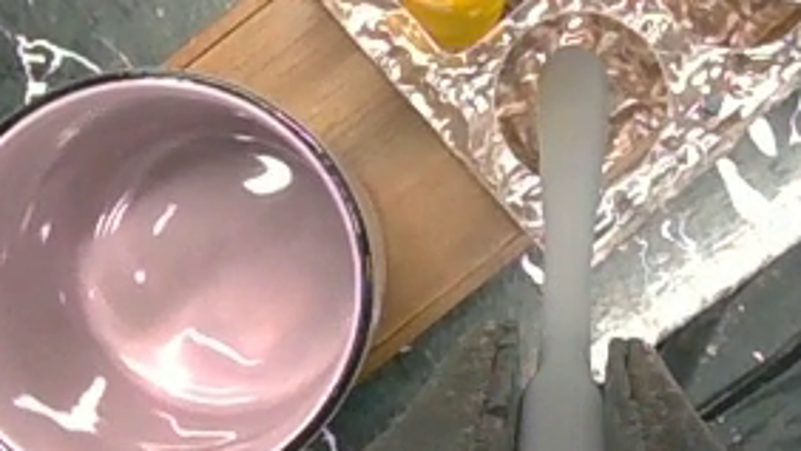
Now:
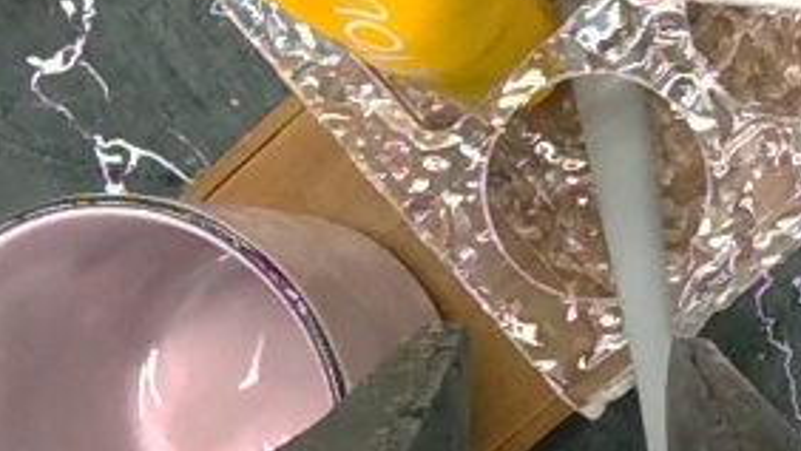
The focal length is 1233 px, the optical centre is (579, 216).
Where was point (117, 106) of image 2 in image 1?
[42, 9]
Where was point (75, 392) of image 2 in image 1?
[51, 258]
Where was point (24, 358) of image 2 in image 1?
[27, 220]
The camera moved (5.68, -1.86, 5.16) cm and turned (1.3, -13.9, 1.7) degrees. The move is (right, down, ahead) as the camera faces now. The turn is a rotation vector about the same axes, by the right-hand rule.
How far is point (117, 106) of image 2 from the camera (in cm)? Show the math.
Same point in image 1: (42, 9)
Lens distortion: small
Without the rotation = (42, 9) rotated by (-1.3, 13.9, -1.7) degrees = (366, 62)
Disparity in x = 366 − 117 = 249 px
Pixels from centre = 366 − 579 = -213 px
Depth = (focal length × move right − pixels from centre × move ahead) ÷ disparity = (1233 × 5.68 − (-213) × 5.16) ÷ 249 = (7003.44 − (-1099.08)) ÷ 249 = 8102.52 ÷ 249 = 32.5 cm
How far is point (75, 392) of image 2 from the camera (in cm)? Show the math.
Same point in image 1: (51, 258)
Lens distortion: small
Without the rotation = (51, 258) rotated by (-1.3, 13.9, -1.7) degrees = (379, 293)
Disparity in x = 379 − 75 = 304 px
Pixels from centre = 379 − 579 = -200 px
Depth = (focal length × move right − pixels from centre × move ahead) ÷ disparity = (1233 × 5.68 − (-200) × 5.16) ÷ 304 = (7003.44 − (-1032)) ÷ 304 = 8035.44 ÷ 304 = 26.4 cm
